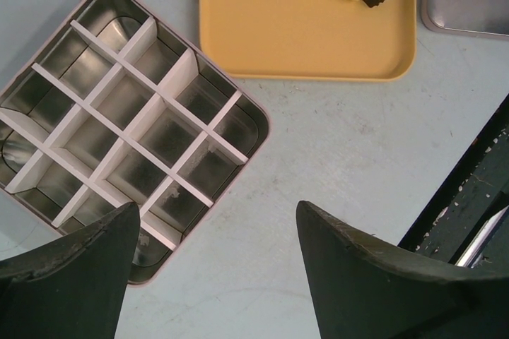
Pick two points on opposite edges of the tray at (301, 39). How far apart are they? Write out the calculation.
Physical size ≈ 22.1 cm
Edge pixels: (201, 40), (415, 40)
Apparent size = 415 − 201 = 214 px
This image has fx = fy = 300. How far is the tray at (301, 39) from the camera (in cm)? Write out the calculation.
Distance = focal length × physical size ÷ apparent size = 300 × 22.1 ÷ 214 = 31.0 cm
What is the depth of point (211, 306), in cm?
30.3
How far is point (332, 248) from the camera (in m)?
0.100
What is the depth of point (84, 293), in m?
0.089
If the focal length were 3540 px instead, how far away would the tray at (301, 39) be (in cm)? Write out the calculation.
Distance = focal length × physical size ÷ apparent size = 3540 × 22.1 ÷ 214 = 365.6 cm
